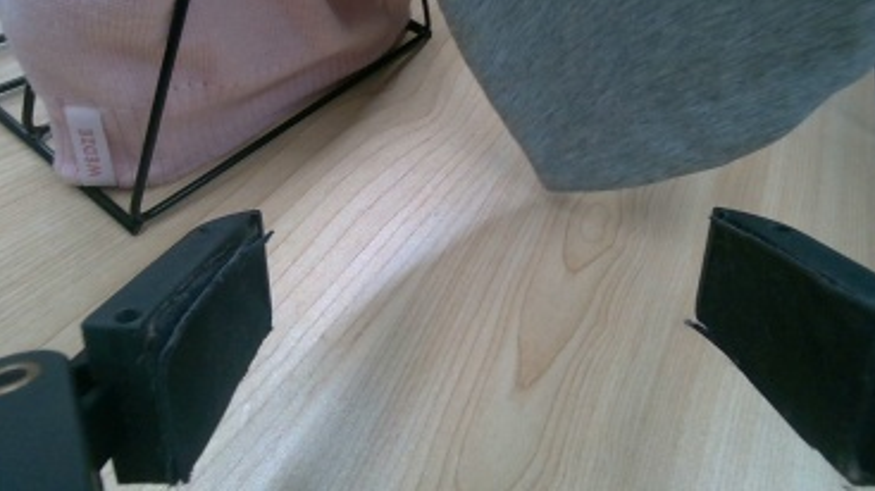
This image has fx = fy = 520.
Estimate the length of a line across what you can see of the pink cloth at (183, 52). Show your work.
True span ~ 15.3 cm
Edge pixels: (15, 52), (380, 52)
Span in pixels = 380 - 15 = 365 px
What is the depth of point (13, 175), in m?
0.192
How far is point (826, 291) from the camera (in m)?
0.066
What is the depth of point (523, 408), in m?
0.171
